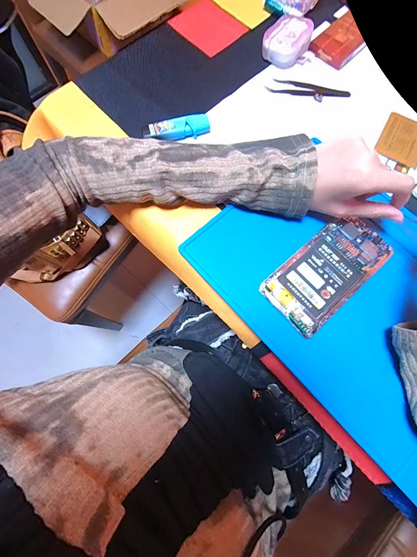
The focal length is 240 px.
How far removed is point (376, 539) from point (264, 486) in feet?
1.448

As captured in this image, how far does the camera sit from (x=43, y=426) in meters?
0.155

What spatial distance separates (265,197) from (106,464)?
263mm

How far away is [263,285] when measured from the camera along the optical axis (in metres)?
0.249

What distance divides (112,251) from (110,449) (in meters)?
0.493

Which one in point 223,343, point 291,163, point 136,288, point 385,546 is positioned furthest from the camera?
point 136,288

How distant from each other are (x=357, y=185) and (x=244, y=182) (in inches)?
3.94

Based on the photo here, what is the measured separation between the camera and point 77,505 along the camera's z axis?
0.130 m

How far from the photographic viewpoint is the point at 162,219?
0.892 feet

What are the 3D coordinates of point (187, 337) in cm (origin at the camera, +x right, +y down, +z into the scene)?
(-3.1, 9.0, 36.6)

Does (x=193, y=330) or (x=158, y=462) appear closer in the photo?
(x=158, y=462)

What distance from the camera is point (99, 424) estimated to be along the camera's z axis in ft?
0.578

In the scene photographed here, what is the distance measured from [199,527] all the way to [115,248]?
54.1 cm

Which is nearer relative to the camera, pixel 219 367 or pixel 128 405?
pixel 128 405

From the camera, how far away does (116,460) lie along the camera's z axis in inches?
6.61

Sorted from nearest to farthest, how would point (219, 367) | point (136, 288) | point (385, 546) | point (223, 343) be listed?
point (219, 367)
point (223, 343)
point (385, 546)
point (136, 288)

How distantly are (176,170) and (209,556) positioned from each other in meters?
0.308

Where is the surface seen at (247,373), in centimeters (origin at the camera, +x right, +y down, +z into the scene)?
(4.9, 12.1, 30.9)

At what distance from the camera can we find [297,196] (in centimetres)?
24.2

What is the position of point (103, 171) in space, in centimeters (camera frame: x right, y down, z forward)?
(-10.3, -10.5, 23.7)

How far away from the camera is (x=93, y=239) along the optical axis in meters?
0.518

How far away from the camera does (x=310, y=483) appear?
30.4 cm
